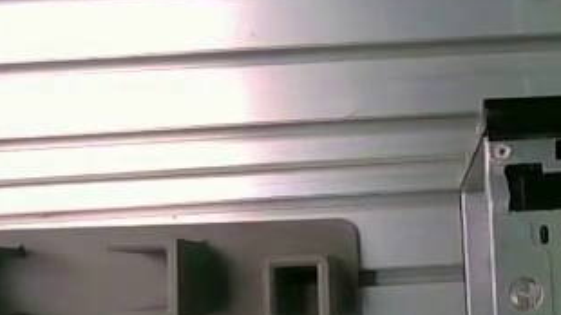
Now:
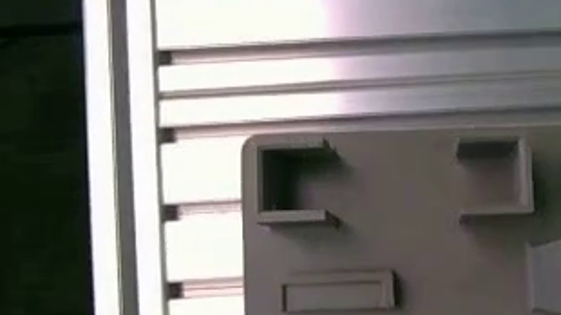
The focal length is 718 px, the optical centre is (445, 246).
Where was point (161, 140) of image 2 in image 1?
out of view
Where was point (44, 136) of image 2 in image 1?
out of view
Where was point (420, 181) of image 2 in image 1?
[106, 278]
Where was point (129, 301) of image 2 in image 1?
out of view
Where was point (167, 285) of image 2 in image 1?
out of view
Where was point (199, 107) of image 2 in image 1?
out of view
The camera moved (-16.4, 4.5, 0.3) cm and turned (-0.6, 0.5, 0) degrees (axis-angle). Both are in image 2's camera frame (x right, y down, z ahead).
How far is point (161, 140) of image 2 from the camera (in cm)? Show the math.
Match in image 1: out of view, so can't triangulate
Depth: about 36.8 cm
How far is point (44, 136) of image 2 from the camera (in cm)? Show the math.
Match in image 1: out of view, so can't triangulate
Depth: about 118.7 cm
